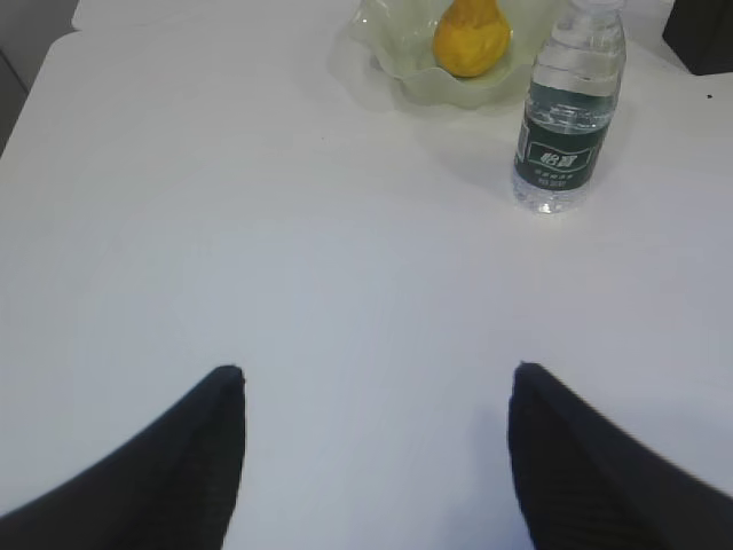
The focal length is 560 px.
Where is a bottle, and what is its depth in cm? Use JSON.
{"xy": [581, 60], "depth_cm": 35.7}
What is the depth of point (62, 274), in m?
0.43
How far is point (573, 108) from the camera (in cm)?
37.2
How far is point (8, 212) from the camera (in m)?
0.47
